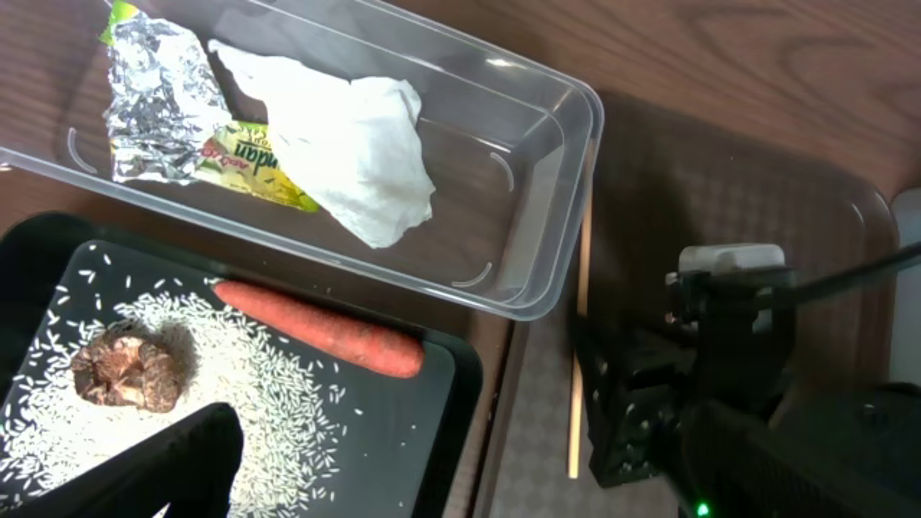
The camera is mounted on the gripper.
1. If the items were numbered upward starting from the bottom of the picture, which of the carrot or the yellow-green packet located at (238, 166) gets the larger number?
the yellow-green packet
2. Trimming one side off the image so that the foil wrapper stays in, which side goes, the left or right?
right
3. If the carrot is towed to the left on screen, is it being pulled toward the foil wrapper?
yes
4. After turning the picture upside down, would the foil wrapper end up nearer the bottom edge than the carrot?
yes
